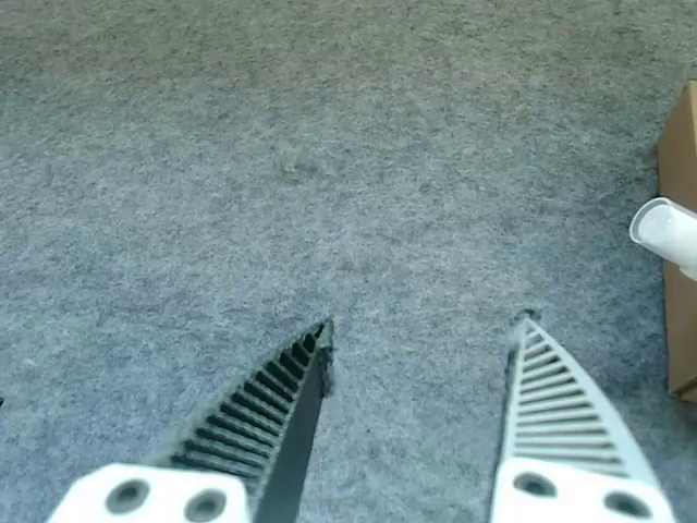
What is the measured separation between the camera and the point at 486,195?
0.263 metres

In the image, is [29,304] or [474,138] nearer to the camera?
[29,304]

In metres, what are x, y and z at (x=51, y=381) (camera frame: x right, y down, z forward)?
(-0.135, 0.055, 0.225)

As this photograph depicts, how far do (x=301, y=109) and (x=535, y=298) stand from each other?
0.179 meters

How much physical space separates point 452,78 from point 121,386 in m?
0.257

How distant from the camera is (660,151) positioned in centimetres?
26.4

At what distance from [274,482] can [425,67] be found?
29.3 centimetres

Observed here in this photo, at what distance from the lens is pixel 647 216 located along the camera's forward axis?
0.563 feet

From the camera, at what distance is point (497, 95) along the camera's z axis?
30.2 centimetres

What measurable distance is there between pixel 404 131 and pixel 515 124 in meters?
0.065

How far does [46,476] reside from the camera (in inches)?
8.01

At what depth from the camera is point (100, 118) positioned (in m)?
0.317

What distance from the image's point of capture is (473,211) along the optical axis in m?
0.258

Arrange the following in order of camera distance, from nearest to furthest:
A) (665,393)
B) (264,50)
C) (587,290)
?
(665,393)
(587,290)
(264,50)

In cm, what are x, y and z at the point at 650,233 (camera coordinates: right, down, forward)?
(10.5, -0.9, 17.1)

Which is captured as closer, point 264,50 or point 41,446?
point 41,446

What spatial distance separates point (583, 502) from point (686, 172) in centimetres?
21.0

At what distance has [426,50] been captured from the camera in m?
0.329

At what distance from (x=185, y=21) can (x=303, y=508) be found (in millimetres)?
340

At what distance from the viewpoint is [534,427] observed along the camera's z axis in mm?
89

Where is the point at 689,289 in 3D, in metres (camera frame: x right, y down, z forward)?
(0.140, 0.012, 0.201)

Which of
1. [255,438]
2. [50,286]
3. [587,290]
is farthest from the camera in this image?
[50,286]

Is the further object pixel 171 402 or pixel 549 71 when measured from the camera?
pixel 549 71
